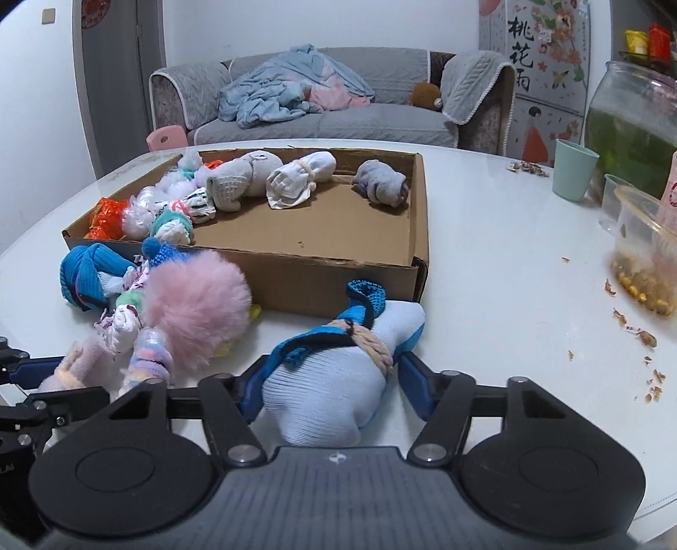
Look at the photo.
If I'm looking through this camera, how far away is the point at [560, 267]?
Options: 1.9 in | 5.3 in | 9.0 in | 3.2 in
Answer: 9.0 in
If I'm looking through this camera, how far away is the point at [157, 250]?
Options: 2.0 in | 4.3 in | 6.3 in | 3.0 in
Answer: 6.3 in
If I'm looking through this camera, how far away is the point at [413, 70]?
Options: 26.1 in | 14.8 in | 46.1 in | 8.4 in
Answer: 46.1 in
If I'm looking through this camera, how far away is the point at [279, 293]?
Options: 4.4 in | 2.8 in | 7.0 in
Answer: 7.0 in
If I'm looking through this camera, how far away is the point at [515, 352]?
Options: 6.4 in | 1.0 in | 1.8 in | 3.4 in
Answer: 6.4 in
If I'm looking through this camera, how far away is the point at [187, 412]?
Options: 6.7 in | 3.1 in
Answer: 3.1 in
